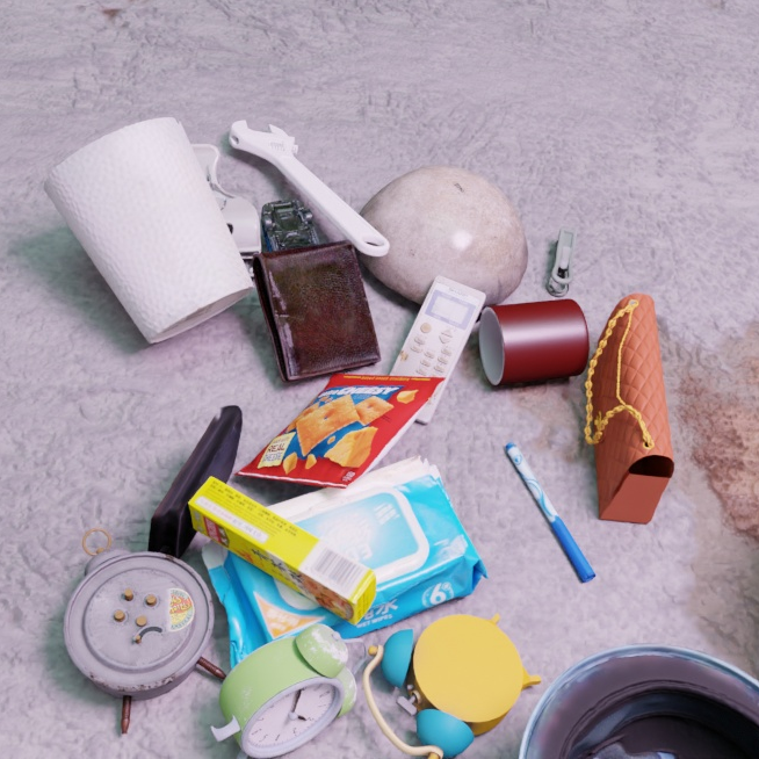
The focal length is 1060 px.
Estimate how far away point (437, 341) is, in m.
0.969
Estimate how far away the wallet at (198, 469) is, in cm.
83.4
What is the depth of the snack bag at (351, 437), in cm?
89.0
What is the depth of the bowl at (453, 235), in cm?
105.7
